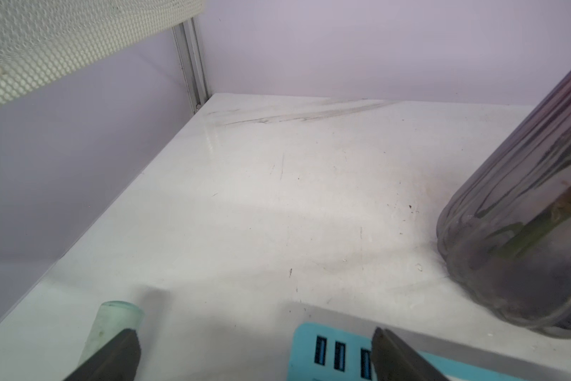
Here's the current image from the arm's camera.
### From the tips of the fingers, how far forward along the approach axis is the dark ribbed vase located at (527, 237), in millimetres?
~41mm.

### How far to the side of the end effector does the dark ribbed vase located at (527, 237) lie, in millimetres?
Right 139mm.

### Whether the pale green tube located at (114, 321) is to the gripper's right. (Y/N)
N.

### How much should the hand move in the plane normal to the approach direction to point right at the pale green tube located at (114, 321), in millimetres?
Left 83mm; down 28mm.

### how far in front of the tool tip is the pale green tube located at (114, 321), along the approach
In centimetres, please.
~3.2cm.

